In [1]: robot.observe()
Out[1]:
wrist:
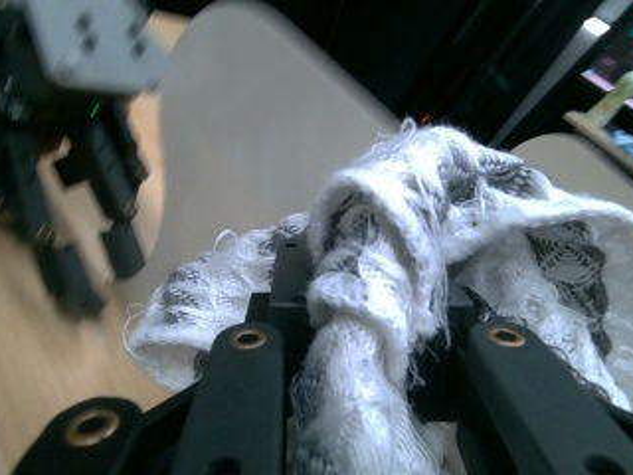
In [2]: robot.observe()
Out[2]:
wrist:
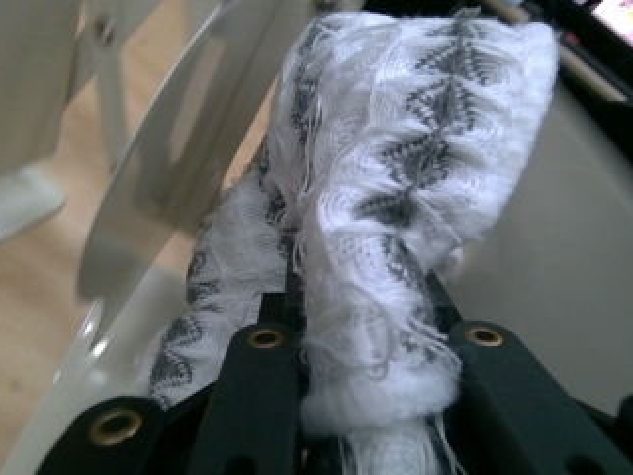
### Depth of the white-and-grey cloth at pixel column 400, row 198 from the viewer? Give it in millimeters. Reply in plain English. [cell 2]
80 millimetres, roughly.

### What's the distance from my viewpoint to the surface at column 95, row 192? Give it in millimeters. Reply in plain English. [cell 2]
229 millimetres or so.

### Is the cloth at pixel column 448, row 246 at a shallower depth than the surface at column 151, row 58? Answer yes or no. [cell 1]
yes

